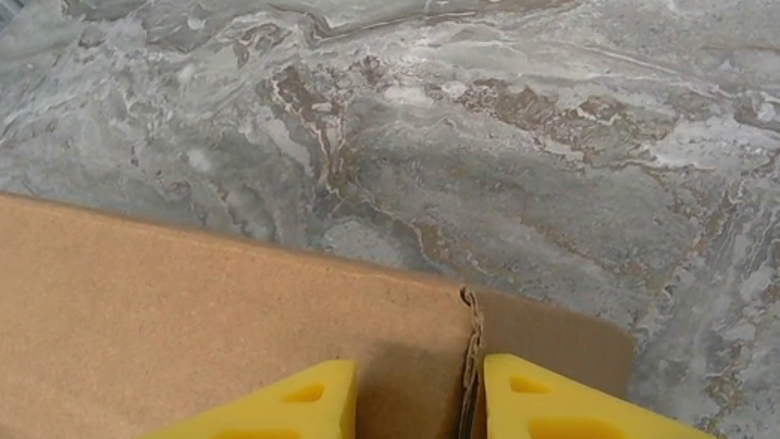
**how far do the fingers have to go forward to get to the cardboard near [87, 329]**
About 40 mm.

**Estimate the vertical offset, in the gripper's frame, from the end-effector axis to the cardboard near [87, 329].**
Down by 22 mm.

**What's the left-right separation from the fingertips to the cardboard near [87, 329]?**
Left by 77 mm.

